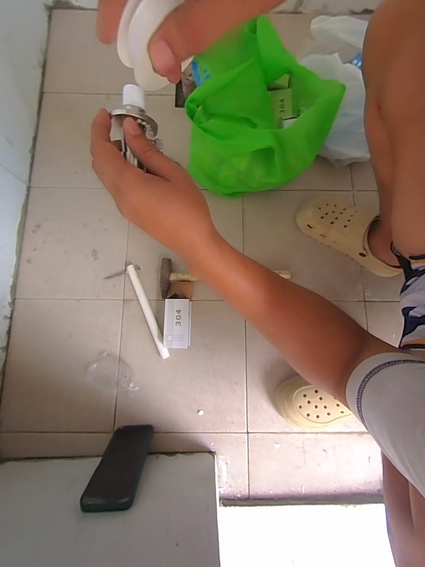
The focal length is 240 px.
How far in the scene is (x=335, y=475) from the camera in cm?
52.1

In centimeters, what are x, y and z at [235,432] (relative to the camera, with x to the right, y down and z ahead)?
(5.3, 33.4, 53.5)

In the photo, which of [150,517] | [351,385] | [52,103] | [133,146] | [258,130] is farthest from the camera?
[52,103]

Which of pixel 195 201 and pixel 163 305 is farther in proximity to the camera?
pixel 163 305

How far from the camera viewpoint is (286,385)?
0.517 metres

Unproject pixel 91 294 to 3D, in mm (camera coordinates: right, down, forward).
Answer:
(-295, 28, 585)

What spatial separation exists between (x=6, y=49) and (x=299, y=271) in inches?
34.72

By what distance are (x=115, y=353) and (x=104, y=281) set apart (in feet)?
0.584

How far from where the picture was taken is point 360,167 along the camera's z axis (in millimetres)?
653

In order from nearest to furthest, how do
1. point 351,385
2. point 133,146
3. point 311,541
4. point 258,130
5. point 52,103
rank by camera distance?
point 133,146, point 351,385, point 258,130, point 311,541, point 52,103

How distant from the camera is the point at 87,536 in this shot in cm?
32.8

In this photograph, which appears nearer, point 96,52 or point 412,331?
point 412,331

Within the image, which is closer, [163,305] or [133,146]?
[133,146]

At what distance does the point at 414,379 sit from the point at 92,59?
40.44 inches

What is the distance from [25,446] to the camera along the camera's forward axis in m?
0.507

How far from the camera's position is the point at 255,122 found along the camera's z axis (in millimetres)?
486

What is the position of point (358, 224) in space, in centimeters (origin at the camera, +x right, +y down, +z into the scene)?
(33.0, -13.3, 54.1)

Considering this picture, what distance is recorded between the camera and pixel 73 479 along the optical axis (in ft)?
1.500

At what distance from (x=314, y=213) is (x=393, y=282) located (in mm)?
261

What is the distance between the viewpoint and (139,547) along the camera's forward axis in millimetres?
308

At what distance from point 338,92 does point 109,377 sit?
2.330ft

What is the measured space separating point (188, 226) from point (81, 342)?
0.474 metres

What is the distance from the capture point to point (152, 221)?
0.225m
